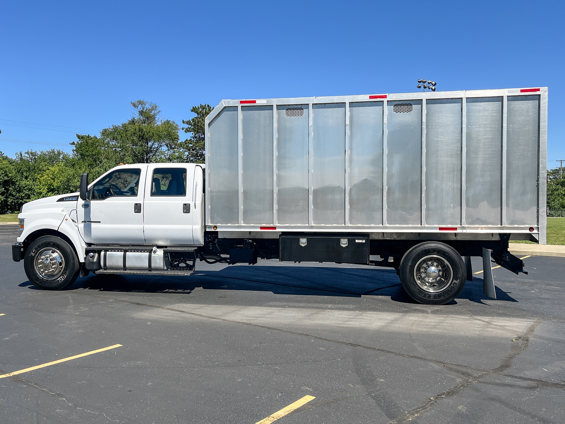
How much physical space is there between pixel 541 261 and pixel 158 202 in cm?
1099

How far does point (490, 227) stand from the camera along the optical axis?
316 inches

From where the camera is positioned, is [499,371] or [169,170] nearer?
[499,371]

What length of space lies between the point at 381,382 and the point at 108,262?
20.4 feet

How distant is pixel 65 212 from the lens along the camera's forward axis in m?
9.37

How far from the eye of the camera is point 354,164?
27.2 ft

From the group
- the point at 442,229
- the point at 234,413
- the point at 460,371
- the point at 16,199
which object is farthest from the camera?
the point at 16,199

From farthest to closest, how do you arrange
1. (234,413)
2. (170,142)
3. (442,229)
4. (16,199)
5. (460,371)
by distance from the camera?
(170,142)
(16,199)
(442,229)
(460,371)
(234,413)

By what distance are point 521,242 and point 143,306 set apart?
1490cm

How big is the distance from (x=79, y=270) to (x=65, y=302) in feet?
3.57

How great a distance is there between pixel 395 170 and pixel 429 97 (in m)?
1.36

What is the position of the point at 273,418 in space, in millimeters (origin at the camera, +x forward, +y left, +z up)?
(3945, 75, -1734)

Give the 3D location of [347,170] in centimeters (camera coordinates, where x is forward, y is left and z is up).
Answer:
(828, -114, 73)

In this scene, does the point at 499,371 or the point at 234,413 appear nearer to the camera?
the point at 234,413

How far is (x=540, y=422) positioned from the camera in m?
3.88

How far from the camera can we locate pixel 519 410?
13.4ft

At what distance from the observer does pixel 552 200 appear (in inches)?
3083

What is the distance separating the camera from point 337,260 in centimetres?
848

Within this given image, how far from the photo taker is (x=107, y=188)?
9.38 meters

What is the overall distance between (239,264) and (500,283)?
651 cm

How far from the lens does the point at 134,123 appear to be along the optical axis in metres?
77.1

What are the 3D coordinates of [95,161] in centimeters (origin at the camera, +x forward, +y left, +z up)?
(7975, 3165, 850)

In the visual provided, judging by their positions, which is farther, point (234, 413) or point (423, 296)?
point (423, 296)
